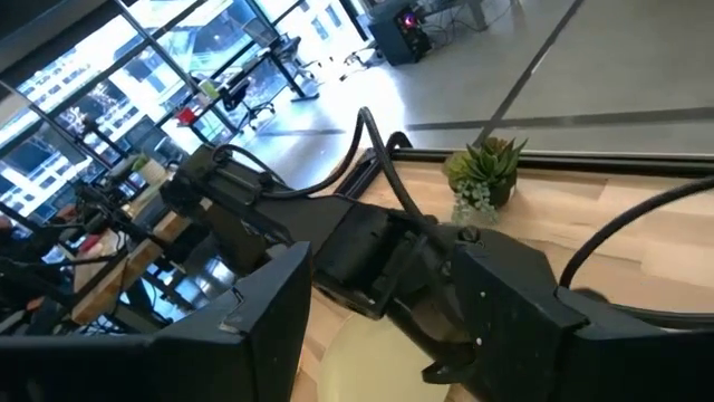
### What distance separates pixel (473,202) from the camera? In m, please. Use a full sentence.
Looking through the camera, pixel (473,202) is about 0.532 m away.

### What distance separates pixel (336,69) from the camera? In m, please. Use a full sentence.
Looking through the camera, pixel (336,69) is about 4.609 m away.

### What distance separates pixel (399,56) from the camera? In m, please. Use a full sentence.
Looking through the camera, pixel (399,56) is about 3.481 m away.

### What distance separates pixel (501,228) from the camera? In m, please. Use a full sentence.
Looking through the camera, pixel (501,228) is about 0.531 m away.

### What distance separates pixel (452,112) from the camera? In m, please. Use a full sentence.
Looking through the camera, pixel (452,112) is about 2.486 m away.

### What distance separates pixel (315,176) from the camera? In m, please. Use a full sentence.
Looking through the camera, pixel (315,176) is about 2.976 m away.

